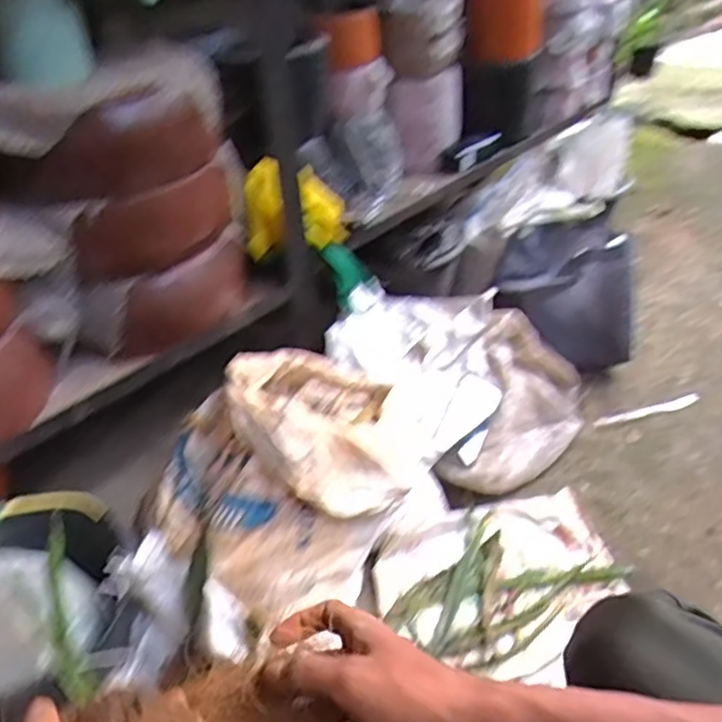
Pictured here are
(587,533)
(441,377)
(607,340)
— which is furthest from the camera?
(607,340)

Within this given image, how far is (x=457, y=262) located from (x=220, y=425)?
2.336 feet

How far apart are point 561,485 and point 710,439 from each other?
0.287 metres

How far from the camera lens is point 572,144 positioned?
1.465m

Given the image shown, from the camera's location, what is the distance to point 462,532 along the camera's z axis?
1028 mm

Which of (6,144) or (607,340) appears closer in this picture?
(6,144)

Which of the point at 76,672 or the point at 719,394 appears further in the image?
the point at 719,394

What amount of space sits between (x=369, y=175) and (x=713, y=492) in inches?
32.37

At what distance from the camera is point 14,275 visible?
759 mm

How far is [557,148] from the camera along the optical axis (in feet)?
4.782

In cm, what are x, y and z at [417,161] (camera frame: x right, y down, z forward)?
(11.8, -41.5, 137.3)

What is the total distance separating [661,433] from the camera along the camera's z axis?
1.169 m

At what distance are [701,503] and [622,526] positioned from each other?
13.4 centimetres

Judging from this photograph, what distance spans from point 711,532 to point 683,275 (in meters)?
0.808

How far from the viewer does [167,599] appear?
0.787 metres

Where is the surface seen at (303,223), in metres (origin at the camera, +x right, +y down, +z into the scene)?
(-0.093, -0.223, 1.066)

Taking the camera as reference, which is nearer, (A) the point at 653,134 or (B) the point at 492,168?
(B) the point at 492,168

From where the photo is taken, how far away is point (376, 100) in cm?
123.3

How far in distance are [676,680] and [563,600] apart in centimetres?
54.7

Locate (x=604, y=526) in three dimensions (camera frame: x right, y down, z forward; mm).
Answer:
(378, 256, 1021)

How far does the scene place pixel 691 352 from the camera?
1329mm

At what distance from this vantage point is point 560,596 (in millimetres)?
934

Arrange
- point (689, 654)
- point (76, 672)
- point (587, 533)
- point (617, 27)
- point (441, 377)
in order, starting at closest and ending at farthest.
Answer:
point (689, 654)
point (76, 672)
point (587, 533)
point (441, 377)
point (617, 27)
